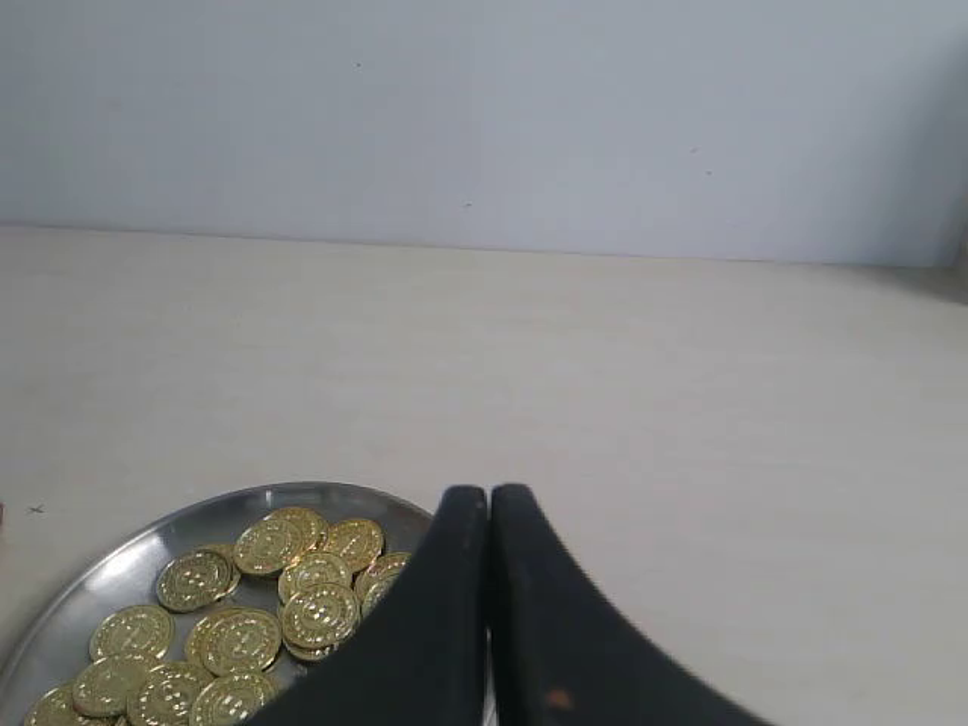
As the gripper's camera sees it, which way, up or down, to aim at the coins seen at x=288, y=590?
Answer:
Down.
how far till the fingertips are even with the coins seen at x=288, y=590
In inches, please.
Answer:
7.4 inches.
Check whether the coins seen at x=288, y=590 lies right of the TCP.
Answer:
No.
